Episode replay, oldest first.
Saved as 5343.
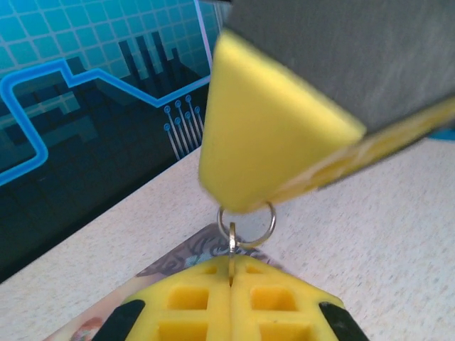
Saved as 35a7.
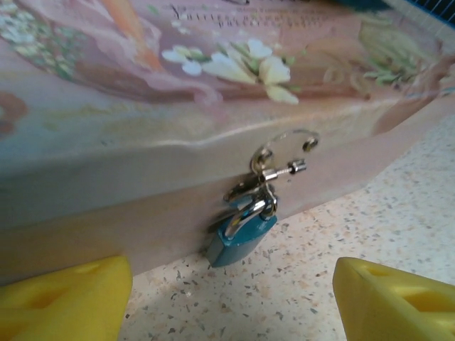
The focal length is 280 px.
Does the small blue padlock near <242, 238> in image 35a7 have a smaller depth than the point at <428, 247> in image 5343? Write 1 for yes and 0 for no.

1

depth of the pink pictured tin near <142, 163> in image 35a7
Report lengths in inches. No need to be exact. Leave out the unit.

2

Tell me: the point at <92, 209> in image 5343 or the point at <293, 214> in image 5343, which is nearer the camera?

point at <293, 214> in image 5343

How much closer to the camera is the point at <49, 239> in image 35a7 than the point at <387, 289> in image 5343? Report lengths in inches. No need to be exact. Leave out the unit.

10

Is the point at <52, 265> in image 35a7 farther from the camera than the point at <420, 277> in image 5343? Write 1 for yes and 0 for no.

0

